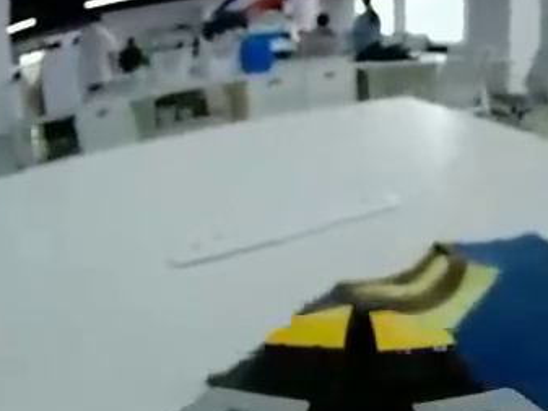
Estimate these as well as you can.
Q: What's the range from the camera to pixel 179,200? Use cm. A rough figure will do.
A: The z-distance from the camera to pixel 179,200 is 53 cm.
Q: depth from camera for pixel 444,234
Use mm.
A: Looking through the camera, pixel 444,234 is about 351 mm away.
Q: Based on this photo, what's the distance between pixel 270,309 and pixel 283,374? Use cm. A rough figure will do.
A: The straight-line distance between pixel 270,309 and pixel 283,374 is 22 cm.
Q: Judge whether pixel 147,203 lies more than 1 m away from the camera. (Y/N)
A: N
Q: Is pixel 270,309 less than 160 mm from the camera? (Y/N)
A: N
